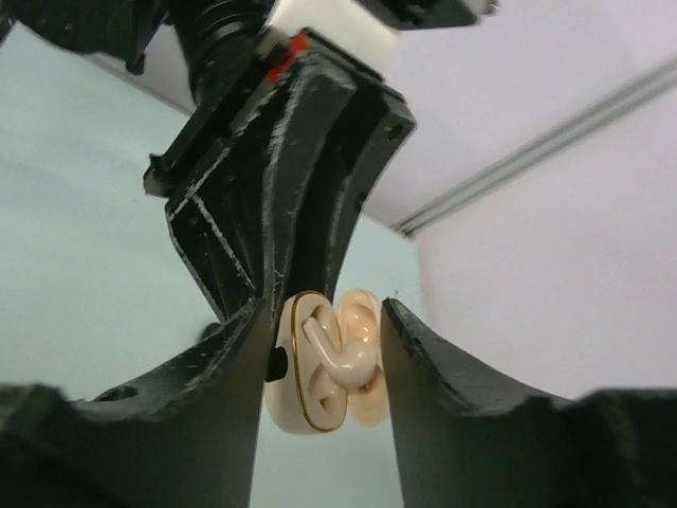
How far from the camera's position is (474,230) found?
2.714ft

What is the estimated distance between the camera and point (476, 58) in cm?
63.9

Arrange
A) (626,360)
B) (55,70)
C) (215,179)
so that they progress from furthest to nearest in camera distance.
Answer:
(626,360) > (55,70) > (215,179)

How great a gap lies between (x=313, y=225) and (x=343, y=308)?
0.04 metres

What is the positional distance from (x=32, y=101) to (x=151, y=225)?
0.597ft

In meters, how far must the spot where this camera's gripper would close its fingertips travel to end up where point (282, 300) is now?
0.03

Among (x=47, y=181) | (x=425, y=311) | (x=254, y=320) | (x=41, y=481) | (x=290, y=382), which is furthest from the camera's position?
(x=425, y=311)

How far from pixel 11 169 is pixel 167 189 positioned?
352mm

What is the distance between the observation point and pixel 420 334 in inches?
4.35

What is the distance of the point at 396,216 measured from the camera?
0.94 meters

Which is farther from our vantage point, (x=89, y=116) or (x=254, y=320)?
(x=89, y=116)

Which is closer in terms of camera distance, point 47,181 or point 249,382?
point 249,382

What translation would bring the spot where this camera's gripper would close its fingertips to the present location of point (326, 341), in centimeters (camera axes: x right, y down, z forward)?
(0.0, 1.5, 2.2)

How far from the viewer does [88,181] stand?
0.49 m

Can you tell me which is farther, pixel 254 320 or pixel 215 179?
pixel 215 179

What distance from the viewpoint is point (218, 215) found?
0.19m

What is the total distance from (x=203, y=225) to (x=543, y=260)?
2.095 feet

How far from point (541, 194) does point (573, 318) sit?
21.8 cm

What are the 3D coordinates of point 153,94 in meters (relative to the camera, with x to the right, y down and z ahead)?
(-0.273, -0.235, 0.663)

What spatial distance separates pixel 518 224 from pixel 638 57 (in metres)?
0.28

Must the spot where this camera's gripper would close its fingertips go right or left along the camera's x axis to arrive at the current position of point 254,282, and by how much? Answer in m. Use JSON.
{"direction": "left", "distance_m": 0.029}

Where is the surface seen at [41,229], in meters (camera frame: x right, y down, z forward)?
(-0.289, -0.024, 0.432)

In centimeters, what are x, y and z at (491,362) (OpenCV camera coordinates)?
(23.6, 16.8, 70.8)

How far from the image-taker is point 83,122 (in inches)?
20.20

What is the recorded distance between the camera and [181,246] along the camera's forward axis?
19.3 cm

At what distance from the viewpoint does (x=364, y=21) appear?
17.0 centimetres

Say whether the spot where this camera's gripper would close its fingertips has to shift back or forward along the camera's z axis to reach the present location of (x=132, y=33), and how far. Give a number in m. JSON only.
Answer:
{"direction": "forward", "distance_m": 0.069}
